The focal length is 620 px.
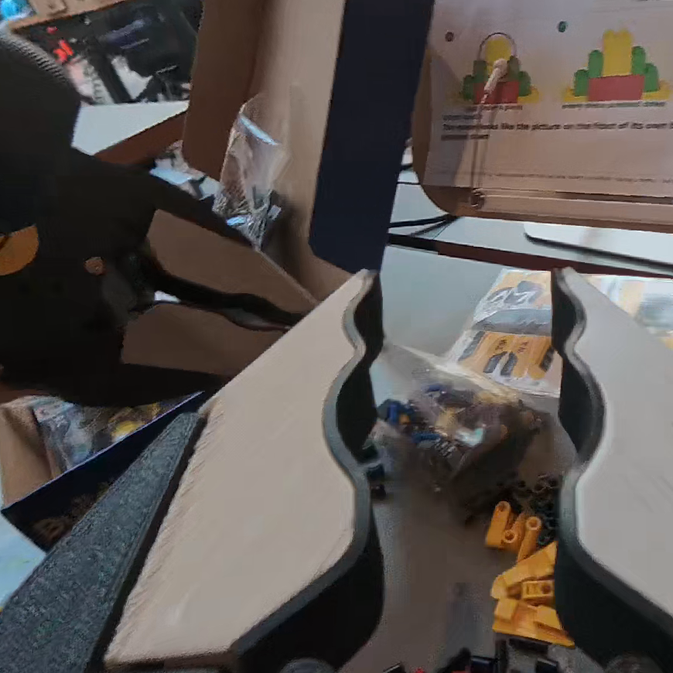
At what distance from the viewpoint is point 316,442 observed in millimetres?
90

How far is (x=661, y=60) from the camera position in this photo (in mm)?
331

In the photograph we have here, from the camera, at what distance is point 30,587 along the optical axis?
77mm

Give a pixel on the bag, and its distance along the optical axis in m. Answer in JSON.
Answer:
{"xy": [462, 434], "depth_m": 0.320}

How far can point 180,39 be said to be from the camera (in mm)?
3585
